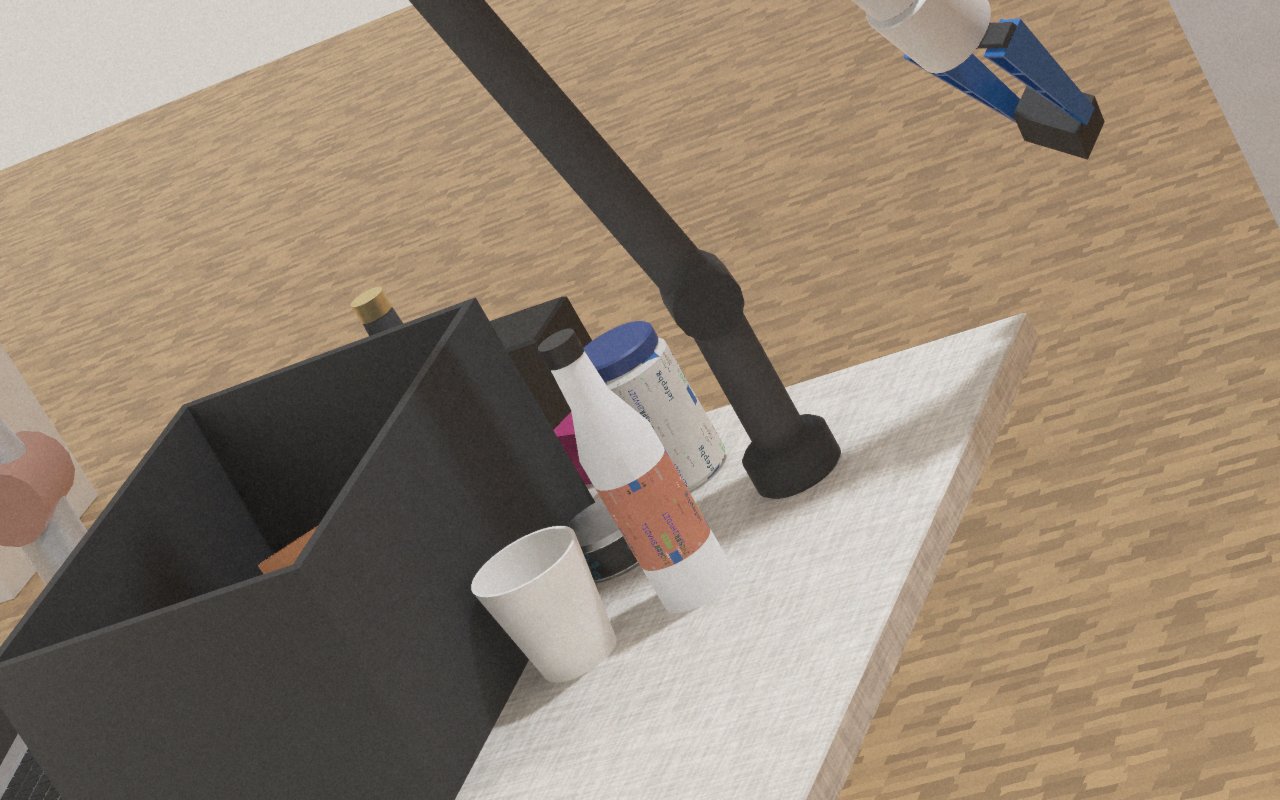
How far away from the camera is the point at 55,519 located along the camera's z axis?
124.41 inches

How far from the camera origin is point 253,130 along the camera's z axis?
7645 millimetres

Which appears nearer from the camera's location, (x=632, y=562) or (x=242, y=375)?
(x=632, y=562)

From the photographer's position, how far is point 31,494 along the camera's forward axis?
3.123 m

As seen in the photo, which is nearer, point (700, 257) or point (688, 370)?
point (700, 257)

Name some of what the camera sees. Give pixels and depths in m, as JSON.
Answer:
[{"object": "cup", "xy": [548, 603], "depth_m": 2.605}]

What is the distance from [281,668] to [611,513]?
0.917 ft

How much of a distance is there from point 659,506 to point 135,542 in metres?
0.467

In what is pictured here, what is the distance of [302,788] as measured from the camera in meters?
2.581

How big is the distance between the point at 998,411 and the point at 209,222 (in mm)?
4604

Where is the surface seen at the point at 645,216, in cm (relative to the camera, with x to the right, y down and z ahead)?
(0.4, -13.9, 265.2)

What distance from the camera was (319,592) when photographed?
2.488 m

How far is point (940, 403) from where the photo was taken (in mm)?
2743

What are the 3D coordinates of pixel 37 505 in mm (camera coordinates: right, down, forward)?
(-538, 94, 3127)

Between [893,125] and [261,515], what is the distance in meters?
2.788

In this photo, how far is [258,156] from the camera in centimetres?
742.9

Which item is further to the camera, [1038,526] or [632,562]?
[1038,526]

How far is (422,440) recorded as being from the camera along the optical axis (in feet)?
8.756
